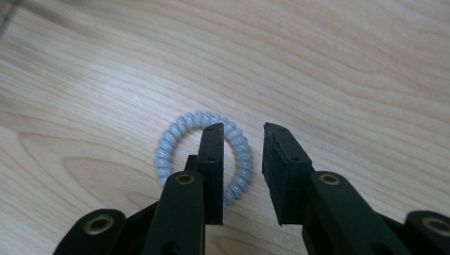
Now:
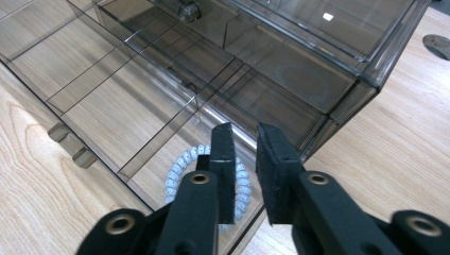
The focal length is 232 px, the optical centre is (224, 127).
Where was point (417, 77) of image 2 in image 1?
out of view
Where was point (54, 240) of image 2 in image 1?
out of view
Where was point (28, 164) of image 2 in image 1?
out of view
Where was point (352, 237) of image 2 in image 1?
on the gripper
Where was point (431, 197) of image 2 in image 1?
out of view
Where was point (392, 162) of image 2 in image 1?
out of view
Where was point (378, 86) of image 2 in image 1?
out of view
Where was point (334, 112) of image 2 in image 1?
out of view
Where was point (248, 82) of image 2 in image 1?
out of view
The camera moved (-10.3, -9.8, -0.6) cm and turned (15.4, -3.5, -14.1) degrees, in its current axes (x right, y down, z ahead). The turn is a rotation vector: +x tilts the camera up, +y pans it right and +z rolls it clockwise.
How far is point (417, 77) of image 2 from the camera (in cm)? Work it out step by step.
Same point in image 1: out of view, so can't triangulate
Depth ≈ 25.4 cm
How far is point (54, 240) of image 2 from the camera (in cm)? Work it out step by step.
Same point in image 1: out of view, so can't triangulate
Depth ≈ 14.4 cm
